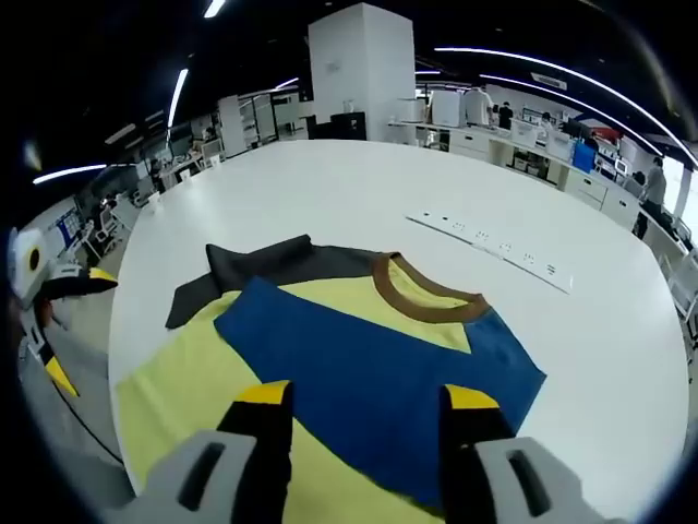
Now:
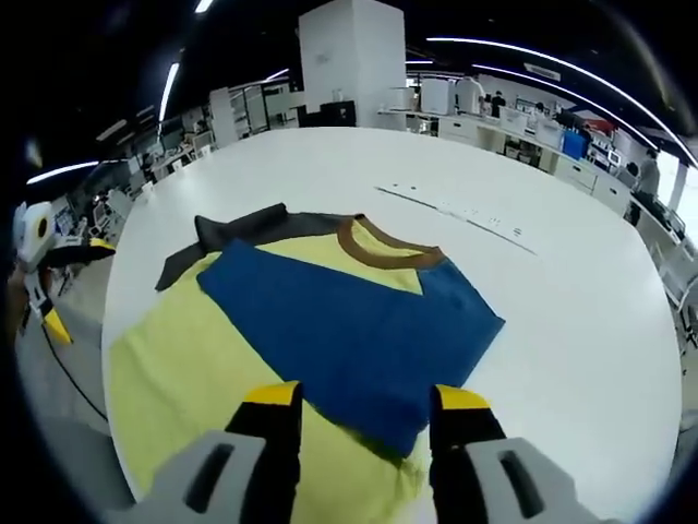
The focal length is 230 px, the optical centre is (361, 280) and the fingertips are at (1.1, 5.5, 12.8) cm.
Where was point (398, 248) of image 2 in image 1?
[441, 296]
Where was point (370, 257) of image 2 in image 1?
[412, 307]
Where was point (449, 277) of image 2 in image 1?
[494, 330]
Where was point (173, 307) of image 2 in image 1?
[187, 351]
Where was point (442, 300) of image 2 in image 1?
[488, 356]
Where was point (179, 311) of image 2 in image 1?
[194, 356]
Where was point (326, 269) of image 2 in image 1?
[366, 322]
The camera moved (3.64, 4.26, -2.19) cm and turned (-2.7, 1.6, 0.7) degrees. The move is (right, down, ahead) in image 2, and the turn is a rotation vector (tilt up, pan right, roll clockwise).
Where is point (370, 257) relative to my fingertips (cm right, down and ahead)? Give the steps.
Same point in image 1: (412, 307)
Lens distortion: small
Without the rotation = (412, 307) rotated by (2.7, -1.6, -0.7) degrees = (405, 295)
Parallax in y = 295 - 257 = 38 px
Pixels from centre = 295 - 280 = 15 px
Depth = (focal length * move down - pixels from centre * move ahead) / parallax = (230 * 4.26 - 15 * (-2.19)) / 38 = (979.8 - (-32.85)) / 38 = 1012.65 / 38 = 26.6 cm
Right of the camera = (x - centre x) * depth / focal length = (370 - 361) * 26.6 / 230 = 1.0 cm
Down from the camera = (y - centre y) * depth / focal length = (257 - 280) * 26.6 / 230 = -2.7 cm
From the fingertips = (right, down, depth) - fingertips = (1.0, -2.7, 26.6) - (1.1, 5.5, 12.8) = (-0.1, -8.2, 13.8) cm
Between the fingers? no
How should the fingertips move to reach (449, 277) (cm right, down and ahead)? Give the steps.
Same point in image 1: (494, 330)
Lens distortion: too large to triangulate
Depth by eye: about 23.0 cm
Right of the camera: about 9.3 cm
Down from the camera: about -0.3 cm
From the fingertips = (right, down, depth) - fingertips = (9.3, -0.3, 23.0) - (1.1, 5.5, 12.8) = (8.2, -5.8, 10.2) cm
Between the fingers? no
